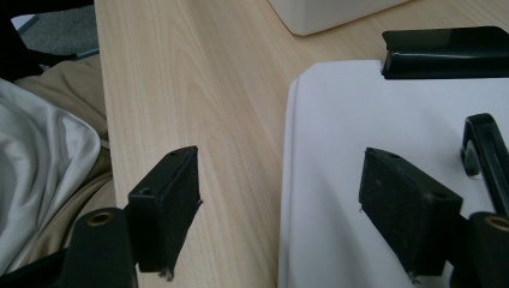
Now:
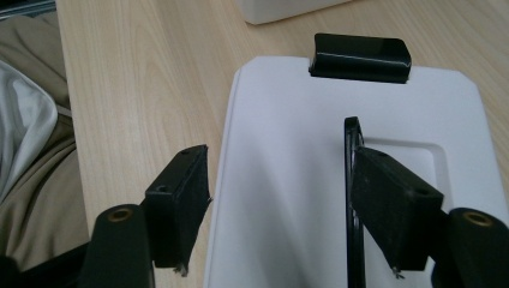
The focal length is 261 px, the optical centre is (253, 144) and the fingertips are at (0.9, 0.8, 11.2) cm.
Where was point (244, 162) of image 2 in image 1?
[310, 180]
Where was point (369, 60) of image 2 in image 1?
[458, 55]
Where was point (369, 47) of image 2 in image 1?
[454, 40]
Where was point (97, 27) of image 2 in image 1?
[137, 56]
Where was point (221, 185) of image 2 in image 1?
[289, 204]
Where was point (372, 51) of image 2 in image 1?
[459, 44]
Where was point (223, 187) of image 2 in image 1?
[293, 207]
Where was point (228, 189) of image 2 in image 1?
[298, 208]
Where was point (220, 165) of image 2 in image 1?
[285, 183]
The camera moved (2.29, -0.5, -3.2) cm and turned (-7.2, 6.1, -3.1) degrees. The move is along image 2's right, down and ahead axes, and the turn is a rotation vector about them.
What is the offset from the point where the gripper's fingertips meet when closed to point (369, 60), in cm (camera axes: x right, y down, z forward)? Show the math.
Same point in image 1: (458, 55)
Lens distortion: small
Without the rotation = (458, 55) rotated by (7.2, -6.1, 3.1) degrees = (430, 35)
Shift in x = 430 − 369 = 61 px
Pixels from centre = 430 − 253 = 177 px
Depth = (focal length × move right − pixels from centre × move ahead) ÷ shift = (261 × 2.29 − 177 × (-3.2)) ÷ 61 = (597.69 − (-566.4)) ÷ 61 = 1164.09 ÷ 61 = 19.1 cm
Right of the camera = (x − centre x) × depth ÷ focal length = (369 − 253) × 19.1 ÷ 261 = 8.5 cm
Down from the camera = (y − centre y) × depth ÷ focal length = (60 − 144) × 19.1 ÷ 261 = -6.1 cm
From the fingertips = (right, down, depth) − fingertips = (8.5, -6.1, 19.1) − (0.9, 0.8, 11.2) = (7.6, -6.9, 7.9) cm
Between the fingers? no
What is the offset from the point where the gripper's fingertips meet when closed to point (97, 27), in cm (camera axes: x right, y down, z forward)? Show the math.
Same point in image 1: (137, 56)
Lens distortion: small
Without the rotation = (137, 56) rotated by (7.2, -6.1, 3.1) degrees = (101, 3)
Shift in y = 3 − 27 = -24 px
Pixels from centre = 3 − 144 = -141 px
Depth = (focal length × move down − pixels from centre × move ahead) ÷ shift = (261 × (-0.5) − (-141) × (-3.2)) ÷ (-24) = (-130.5 − 451.2) ÷ (-24) = -581.7 ÷ (-24) = 24.2 cm
Right of the camera ≈ -14.6 cm
Down from the camera ≈ -11.1 cm
From the fingertips = (right, down, depth) − fingertips = (-14.6, -11.1, 24.2) − (0.9, 0.8, 11.2) = (-15.5, -11.9, 13.0) cm
Between the fingers? no
